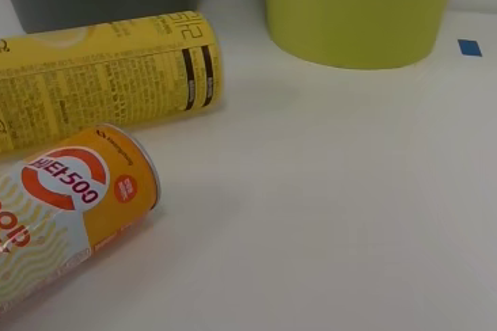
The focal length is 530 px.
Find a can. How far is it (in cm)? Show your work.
Pixel: (30, 225)
Edges: (14, 166), (78, 263)
Apparent size = sqrt((78 - 14)**2 + (263 - 166)**2) = 116 px
Physical size ~ 5.1 cm
Distance from the camera = focal length * physical size / apparent size = 530 * 5.1 / 116 = 23.3 cm
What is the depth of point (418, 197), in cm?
32.3
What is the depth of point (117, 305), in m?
0.25
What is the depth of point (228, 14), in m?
0.53
